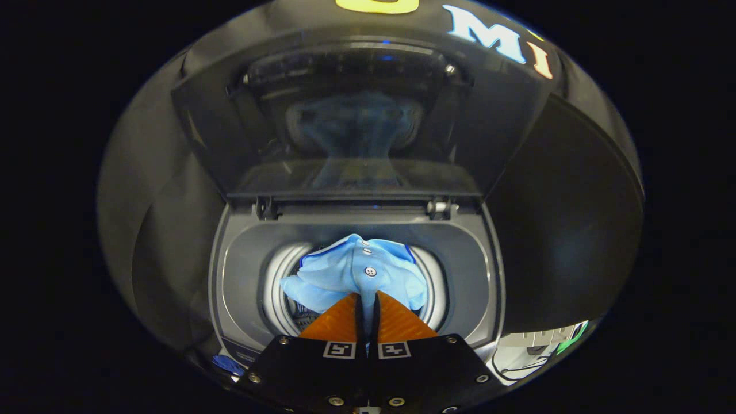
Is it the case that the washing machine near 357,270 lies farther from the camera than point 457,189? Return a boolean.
False
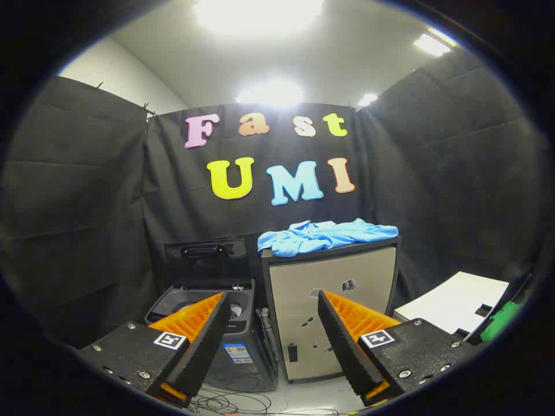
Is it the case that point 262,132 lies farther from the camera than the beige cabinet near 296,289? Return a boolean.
True
